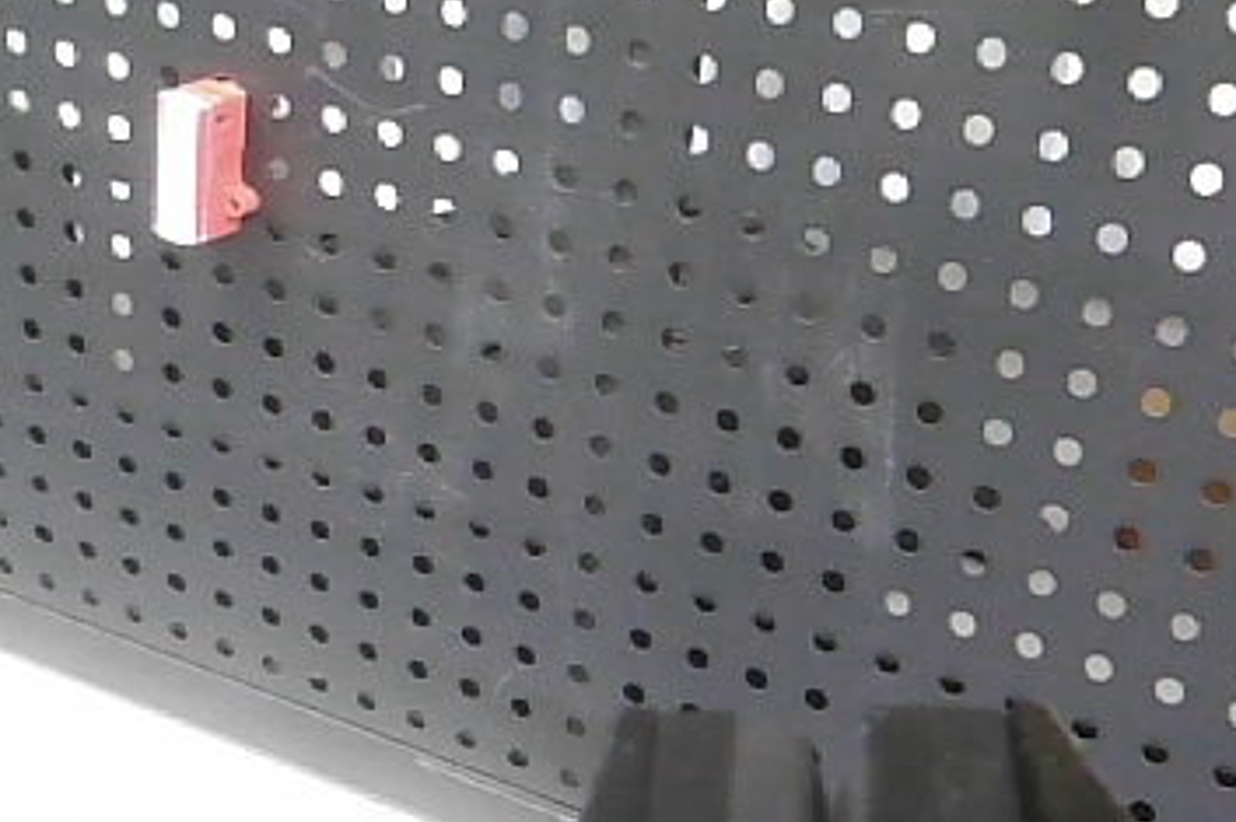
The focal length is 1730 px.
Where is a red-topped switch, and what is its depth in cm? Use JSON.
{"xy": [197, 162], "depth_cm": 41.0}
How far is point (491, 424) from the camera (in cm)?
42.3
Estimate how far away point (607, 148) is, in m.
0.386
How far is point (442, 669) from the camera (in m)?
0.452
